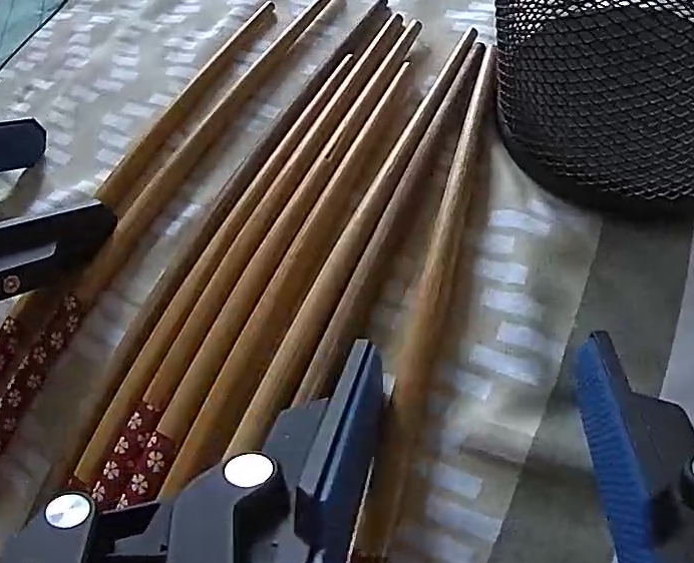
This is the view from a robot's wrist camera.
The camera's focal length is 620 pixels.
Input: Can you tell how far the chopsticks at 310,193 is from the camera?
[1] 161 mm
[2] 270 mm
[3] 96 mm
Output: 1
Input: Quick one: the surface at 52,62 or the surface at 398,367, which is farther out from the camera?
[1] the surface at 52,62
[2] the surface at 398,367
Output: 1
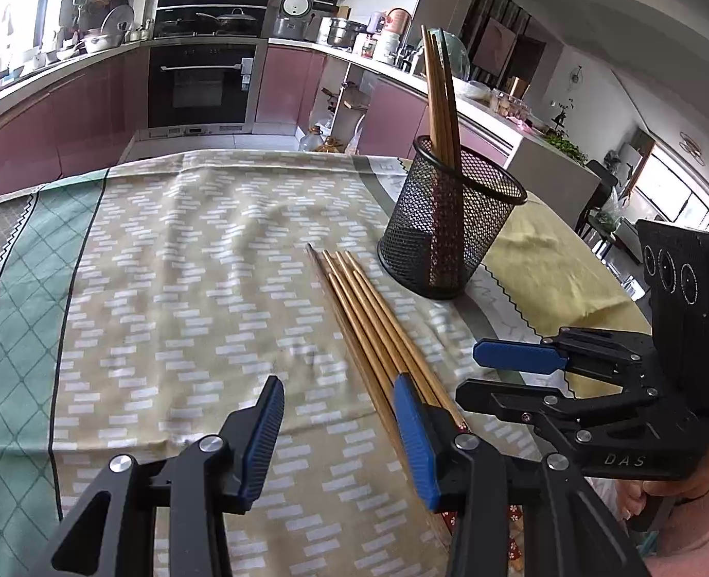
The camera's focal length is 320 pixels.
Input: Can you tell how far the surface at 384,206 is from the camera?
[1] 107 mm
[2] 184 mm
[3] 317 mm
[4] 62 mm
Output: 3
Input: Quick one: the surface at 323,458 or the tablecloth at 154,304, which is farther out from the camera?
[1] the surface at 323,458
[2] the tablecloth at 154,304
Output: 2
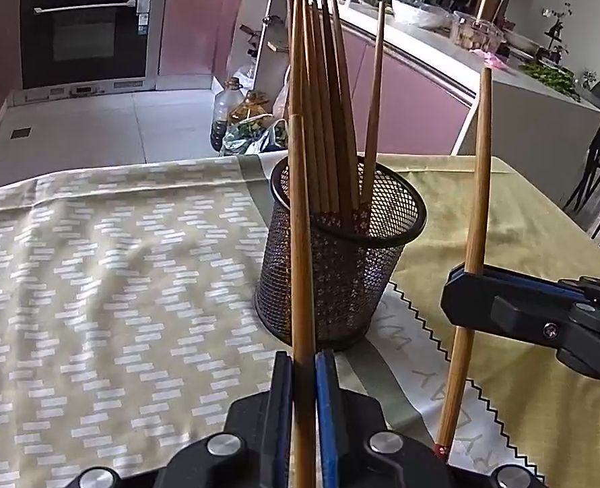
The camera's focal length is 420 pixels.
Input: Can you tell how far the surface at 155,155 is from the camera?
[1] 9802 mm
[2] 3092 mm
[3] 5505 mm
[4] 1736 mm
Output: 4
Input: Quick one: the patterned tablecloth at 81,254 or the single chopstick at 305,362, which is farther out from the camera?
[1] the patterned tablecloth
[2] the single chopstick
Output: 1
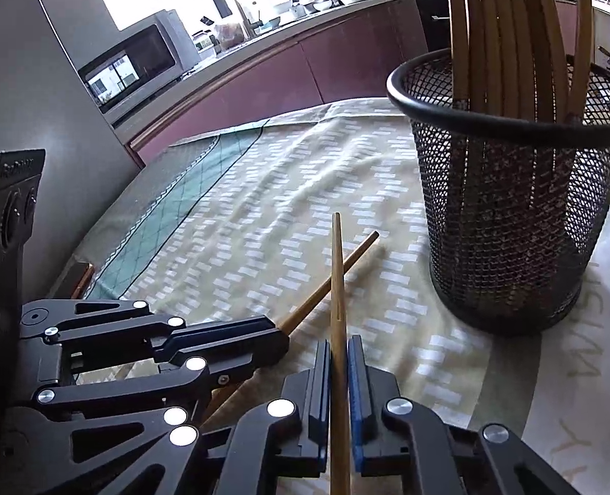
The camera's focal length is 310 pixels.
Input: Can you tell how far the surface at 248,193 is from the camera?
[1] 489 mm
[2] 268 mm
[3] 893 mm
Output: 2
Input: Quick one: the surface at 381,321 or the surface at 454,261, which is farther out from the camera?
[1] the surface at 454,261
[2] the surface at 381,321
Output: 2
